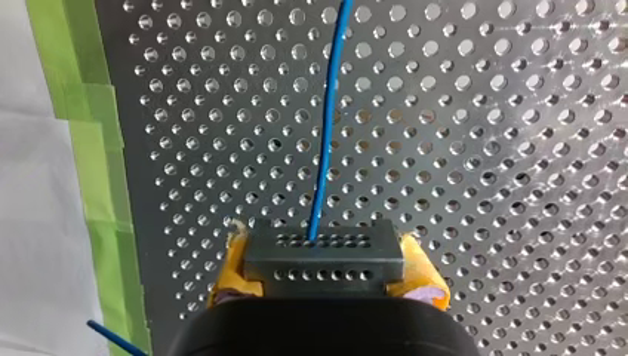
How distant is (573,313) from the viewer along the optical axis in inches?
12.33

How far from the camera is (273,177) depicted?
1.030ft

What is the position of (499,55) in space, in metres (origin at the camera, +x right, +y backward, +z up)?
(0.106, -0.259, 0.078)

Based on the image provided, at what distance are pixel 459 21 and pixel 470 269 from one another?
0.16 m

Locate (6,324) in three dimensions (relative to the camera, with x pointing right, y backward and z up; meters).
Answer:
(-0.304, -0.438, -0.131)

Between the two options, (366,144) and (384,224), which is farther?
(366,144)

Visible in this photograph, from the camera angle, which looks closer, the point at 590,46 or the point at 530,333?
the point at 590,46

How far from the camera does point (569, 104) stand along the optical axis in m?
0.26

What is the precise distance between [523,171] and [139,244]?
286 mm

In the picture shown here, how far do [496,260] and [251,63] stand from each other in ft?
0.69

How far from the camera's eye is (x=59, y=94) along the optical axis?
1.046 feet

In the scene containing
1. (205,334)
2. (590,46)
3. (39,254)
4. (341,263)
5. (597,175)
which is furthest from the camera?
(39,254)

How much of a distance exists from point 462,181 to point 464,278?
2.89 inches

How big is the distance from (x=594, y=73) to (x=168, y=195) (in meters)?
0.29

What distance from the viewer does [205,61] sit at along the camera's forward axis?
0.29 meters

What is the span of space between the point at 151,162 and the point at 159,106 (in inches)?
1.71

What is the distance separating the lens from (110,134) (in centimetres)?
32.4

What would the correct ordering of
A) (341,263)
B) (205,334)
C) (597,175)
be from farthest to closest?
(597,175)
(341,263)
(205,334)

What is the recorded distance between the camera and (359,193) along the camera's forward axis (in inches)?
12.08

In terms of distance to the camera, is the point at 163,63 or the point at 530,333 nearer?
the point at 163,63

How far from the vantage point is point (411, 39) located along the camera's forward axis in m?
0.26

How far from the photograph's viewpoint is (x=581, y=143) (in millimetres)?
270

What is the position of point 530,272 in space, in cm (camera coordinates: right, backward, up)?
(14.7, -30.7, -5.6)
